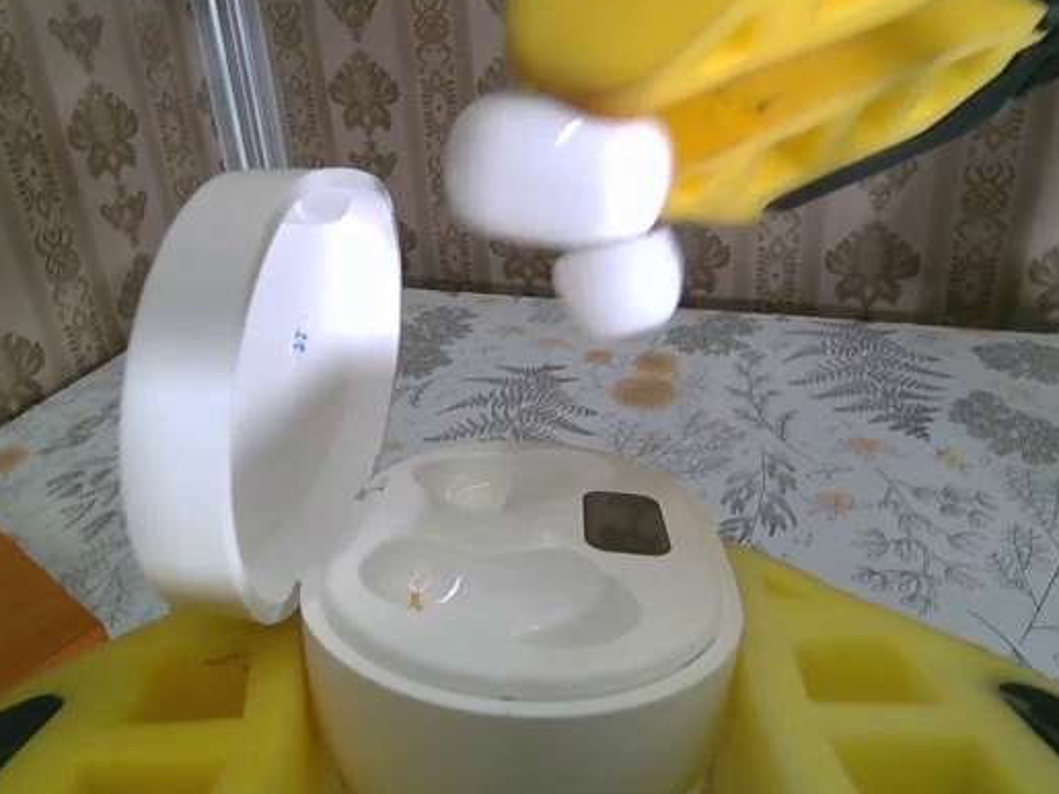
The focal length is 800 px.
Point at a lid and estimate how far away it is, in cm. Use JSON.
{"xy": [266, 336], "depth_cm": 7.9}
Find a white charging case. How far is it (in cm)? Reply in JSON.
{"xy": [521, 616], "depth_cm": 6.2}
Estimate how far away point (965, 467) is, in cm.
41.3
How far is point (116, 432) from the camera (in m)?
0.504
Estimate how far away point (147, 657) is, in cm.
6.6
